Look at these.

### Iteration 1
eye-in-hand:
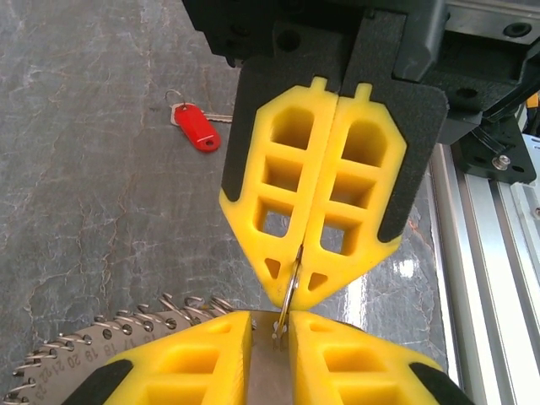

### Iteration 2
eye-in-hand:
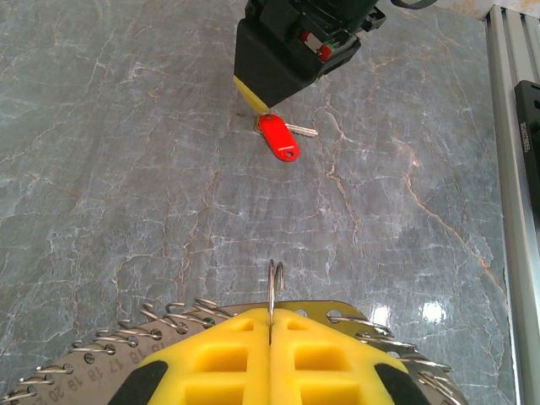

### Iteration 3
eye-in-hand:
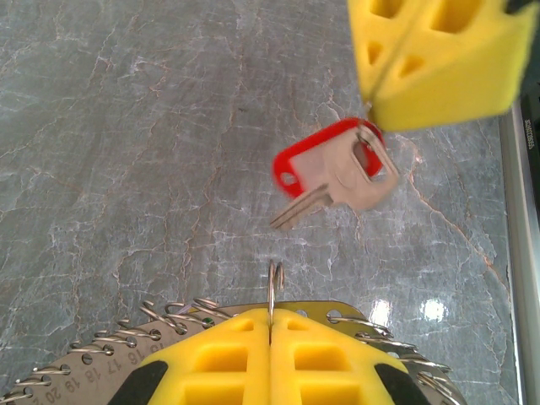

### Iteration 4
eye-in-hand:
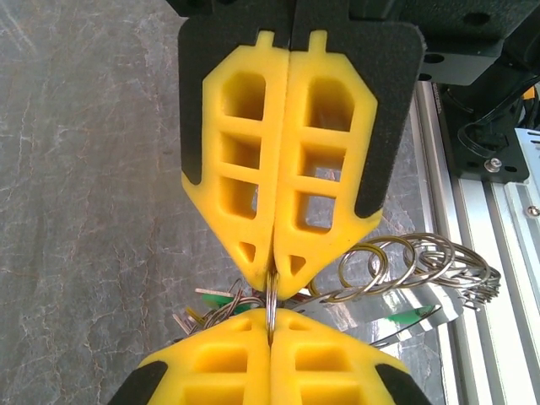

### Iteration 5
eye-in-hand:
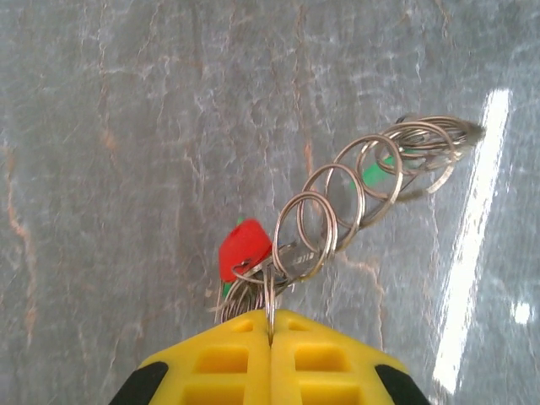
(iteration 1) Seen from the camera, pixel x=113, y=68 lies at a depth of 283 millimetres.
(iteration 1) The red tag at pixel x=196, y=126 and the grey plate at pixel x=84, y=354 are 177 millimetres apart.
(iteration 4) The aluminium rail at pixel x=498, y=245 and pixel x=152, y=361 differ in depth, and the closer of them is pixel x=152, y=361.
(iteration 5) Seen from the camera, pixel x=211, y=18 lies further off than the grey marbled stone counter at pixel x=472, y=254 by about 47 millimetres.
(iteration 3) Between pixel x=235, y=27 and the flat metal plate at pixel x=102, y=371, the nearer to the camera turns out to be the flat metal plate at pixel x=102, y=371.
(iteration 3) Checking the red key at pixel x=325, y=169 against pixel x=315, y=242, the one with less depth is the red key at pixel x=325, y=169.
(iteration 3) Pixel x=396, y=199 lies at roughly 254 millimetres from the camera.
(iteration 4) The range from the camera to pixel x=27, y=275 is 240 millimetres.
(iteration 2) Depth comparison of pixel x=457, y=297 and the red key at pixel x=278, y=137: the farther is the red key at pixel x=278, y=137.
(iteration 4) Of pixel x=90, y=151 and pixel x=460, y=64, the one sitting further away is pixel x=90, y=151.
